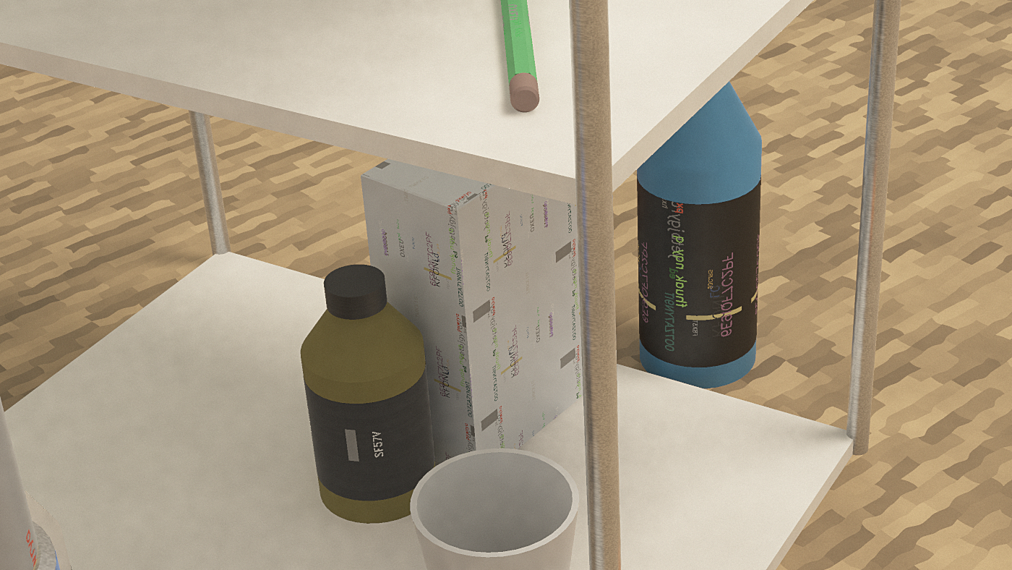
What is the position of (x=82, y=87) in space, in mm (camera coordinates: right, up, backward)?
(-335, 156, -1377)

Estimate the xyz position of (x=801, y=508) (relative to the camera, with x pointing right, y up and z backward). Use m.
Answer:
(0.150, -0.113, -0.886)

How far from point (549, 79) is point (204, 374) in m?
0.437

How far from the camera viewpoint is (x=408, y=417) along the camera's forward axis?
86.8 cm

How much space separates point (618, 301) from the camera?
107.5 cm

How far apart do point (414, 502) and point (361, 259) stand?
1.236 feet

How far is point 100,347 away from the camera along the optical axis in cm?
104.4

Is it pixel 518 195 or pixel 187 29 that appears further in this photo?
pixel 518 195

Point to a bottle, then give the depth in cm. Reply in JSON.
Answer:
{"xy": [701, 247], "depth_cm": 94.3}

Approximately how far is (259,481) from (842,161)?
0.499 meters

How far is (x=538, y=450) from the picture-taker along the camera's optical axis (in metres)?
0.937

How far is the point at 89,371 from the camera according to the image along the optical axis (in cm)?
102.3

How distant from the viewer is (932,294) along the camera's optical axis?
41.87 inches

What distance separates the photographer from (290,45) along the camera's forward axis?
681 mm

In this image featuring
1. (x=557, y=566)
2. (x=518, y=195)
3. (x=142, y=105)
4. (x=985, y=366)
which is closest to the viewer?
(x=557, y=566)

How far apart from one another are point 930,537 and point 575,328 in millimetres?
216

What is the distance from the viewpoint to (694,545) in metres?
0.866

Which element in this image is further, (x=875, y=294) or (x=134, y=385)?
(x=134, y=385)
